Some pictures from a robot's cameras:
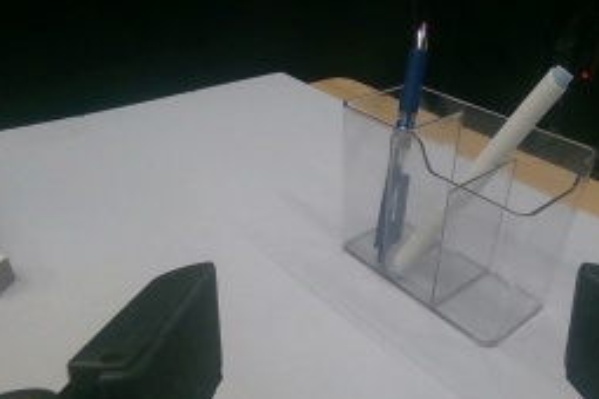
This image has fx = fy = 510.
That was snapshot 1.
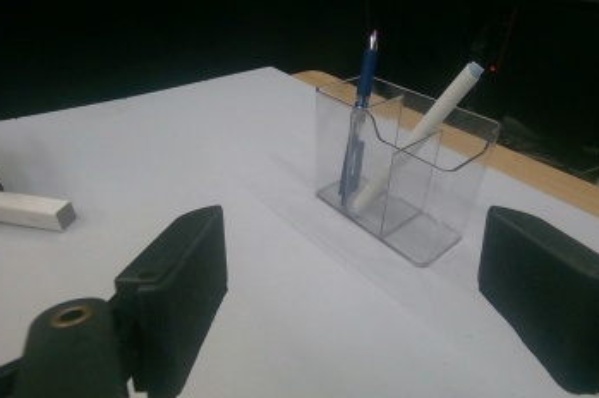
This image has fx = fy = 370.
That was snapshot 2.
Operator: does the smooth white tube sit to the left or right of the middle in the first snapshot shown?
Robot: Right.
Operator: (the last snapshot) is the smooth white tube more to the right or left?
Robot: Right.
